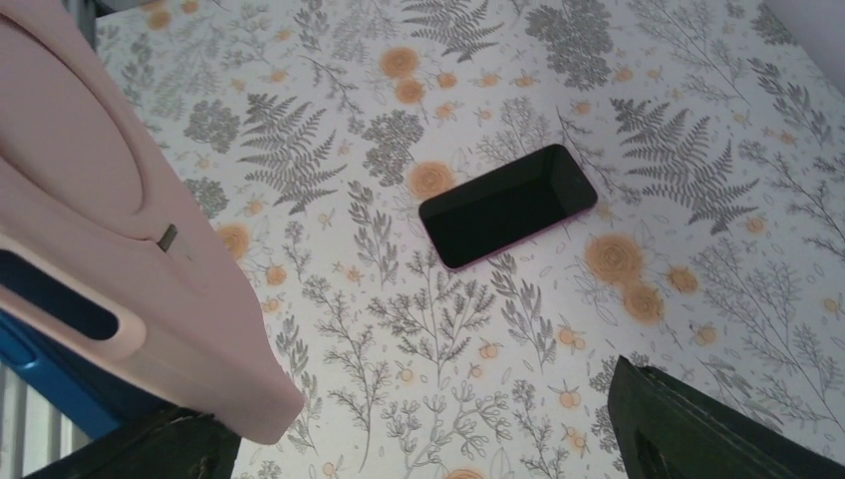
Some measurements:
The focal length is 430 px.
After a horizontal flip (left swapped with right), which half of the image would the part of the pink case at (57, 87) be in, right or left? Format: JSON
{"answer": "right"}
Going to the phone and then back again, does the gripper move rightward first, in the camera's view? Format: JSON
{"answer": "yes"}
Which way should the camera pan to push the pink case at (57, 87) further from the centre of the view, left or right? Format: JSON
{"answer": "right"}
